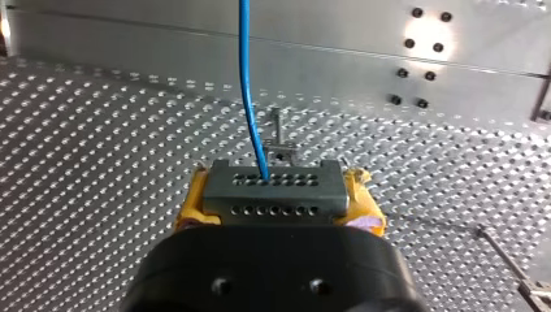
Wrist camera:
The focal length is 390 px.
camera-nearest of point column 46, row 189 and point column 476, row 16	Point column 476, row 16
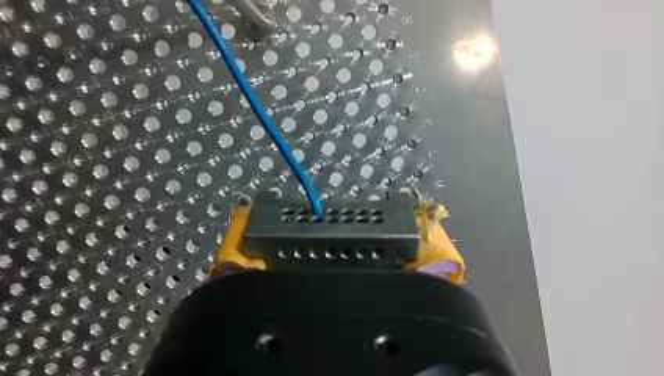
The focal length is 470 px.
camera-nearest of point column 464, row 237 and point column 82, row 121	Point column 82, row 121
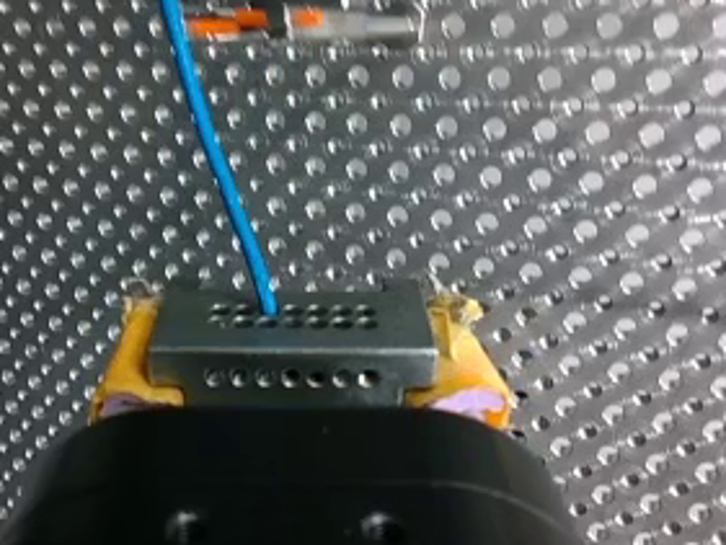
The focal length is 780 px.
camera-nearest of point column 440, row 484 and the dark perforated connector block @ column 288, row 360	Point column 440, row 484
